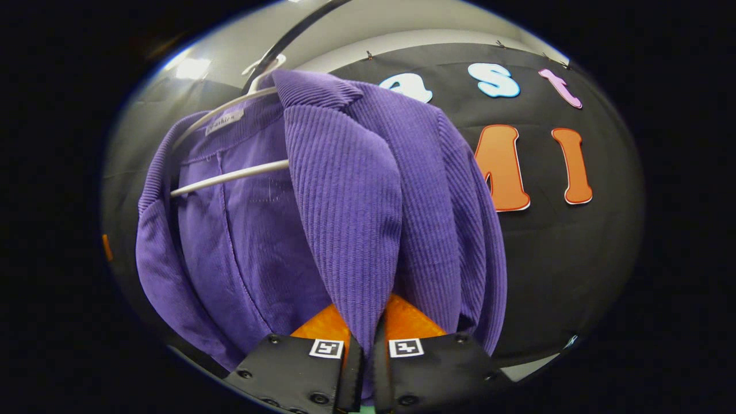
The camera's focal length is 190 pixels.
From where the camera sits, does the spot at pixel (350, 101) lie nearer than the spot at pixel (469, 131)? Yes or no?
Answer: yes
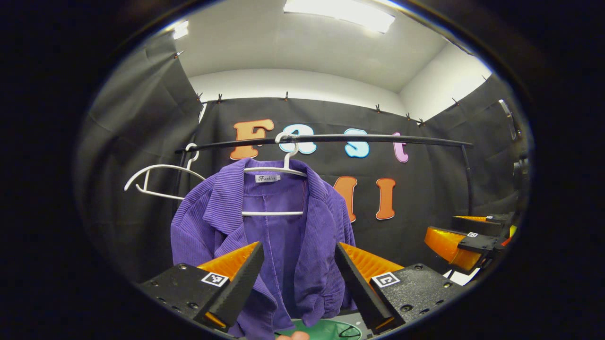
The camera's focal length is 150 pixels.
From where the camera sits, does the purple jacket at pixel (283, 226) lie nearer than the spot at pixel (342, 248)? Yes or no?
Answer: no
